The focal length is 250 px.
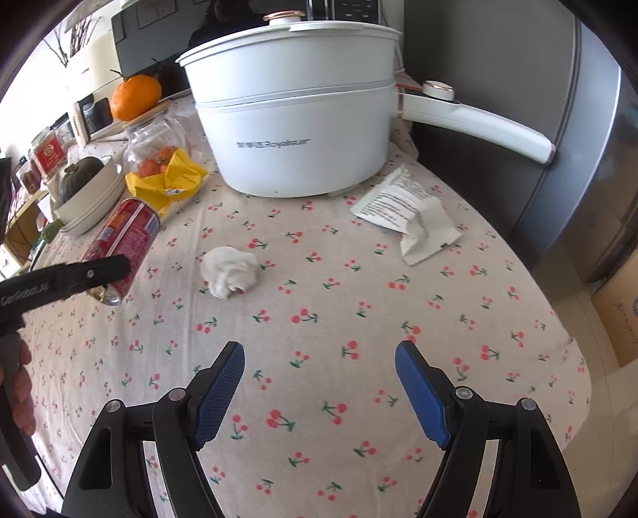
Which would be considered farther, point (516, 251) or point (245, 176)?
point (516, 251)

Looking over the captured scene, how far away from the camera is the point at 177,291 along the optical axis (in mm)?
192

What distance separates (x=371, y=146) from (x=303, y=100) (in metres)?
0.090

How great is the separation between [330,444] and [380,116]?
0.264 meters

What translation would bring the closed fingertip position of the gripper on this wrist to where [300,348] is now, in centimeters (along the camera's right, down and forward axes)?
(-1.5, 0.9, 3.0)

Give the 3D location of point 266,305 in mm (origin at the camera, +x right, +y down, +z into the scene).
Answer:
(-40, 19, 180)

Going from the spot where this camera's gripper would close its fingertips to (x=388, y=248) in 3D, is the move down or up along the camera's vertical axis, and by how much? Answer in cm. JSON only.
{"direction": "up", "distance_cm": 6.3}

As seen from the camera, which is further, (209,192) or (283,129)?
(209,192)

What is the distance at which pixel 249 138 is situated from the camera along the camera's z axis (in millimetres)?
176

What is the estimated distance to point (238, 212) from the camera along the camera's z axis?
0.245 meters

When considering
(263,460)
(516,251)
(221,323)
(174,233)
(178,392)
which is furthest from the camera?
(516,251)

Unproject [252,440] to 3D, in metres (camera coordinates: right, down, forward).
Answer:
(-0.042, 0.099, 0.125)

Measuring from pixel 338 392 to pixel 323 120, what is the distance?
0.198m

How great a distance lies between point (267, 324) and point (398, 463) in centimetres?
12.9

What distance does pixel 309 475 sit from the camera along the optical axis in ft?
0.363

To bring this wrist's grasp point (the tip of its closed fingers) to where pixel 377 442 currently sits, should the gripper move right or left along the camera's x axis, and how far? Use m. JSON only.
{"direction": "right", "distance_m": 0.033}

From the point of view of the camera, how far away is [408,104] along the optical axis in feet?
0.626

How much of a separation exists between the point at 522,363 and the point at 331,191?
0.229 m

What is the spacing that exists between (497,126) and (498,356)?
0.231m

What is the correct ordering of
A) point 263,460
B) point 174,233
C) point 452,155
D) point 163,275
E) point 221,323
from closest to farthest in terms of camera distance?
point 263,460, point 221,323, point 163,275, point 174,233, point 452,155

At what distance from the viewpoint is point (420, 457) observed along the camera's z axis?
10.9 centimetres

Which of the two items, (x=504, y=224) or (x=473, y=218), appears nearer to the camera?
(x=473, y=218)

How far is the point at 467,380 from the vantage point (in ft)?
0.438

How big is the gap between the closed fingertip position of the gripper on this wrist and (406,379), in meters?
0.049

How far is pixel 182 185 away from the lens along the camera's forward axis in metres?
0.250

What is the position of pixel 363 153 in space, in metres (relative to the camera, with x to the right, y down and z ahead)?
(0.041, -0.122, 0.211)

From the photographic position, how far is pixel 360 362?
15.1cm
